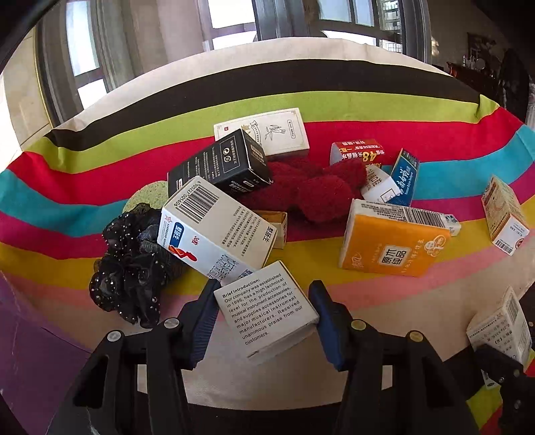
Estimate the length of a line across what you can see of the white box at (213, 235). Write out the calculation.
Physical size ≈ 5.3 cm
Opposite edges: (192, 267), (236, 201)
Apparent size = √((236 - 192)² + (267 - 201)²) = 79 px
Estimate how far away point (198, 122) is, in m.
0.231
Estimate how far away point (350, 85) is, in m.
0.194
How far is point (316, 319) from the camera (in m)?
0.089
